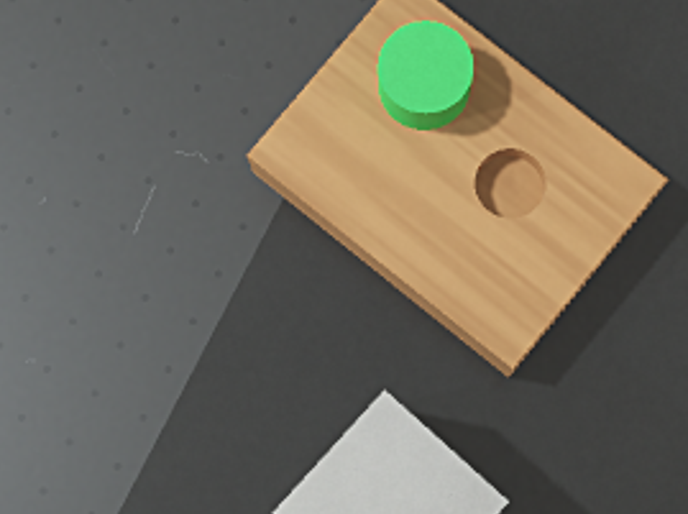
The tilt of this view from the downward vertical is 12°.
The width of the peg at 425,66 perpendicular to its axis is 22 millimetres.
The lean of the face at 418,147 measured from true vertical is 90°.
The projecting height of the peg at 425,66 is 13 millimetres.
